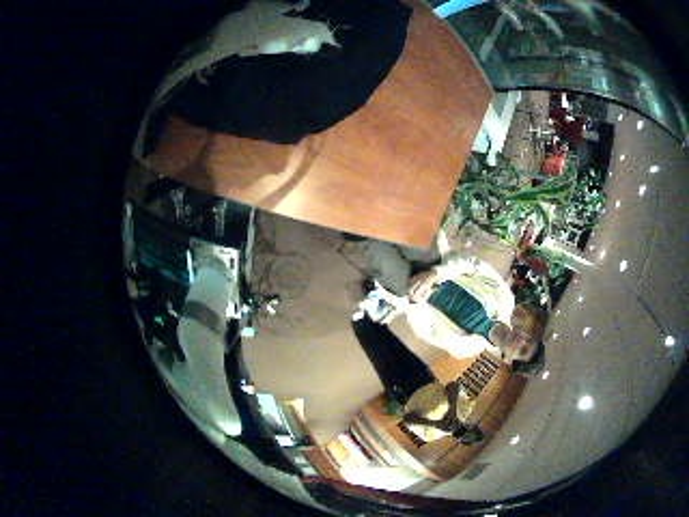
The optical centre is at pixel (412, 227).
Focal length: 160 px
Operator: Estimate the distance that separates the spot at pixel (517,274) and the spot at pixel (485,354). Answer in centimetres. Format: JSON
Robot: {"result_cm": 289}
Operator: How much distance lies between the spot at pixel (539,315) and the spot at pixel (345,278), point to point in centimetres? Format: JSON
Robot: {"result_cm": 719}
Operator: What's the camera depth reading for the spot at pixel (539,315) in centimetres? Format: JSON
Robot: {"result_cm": 477}
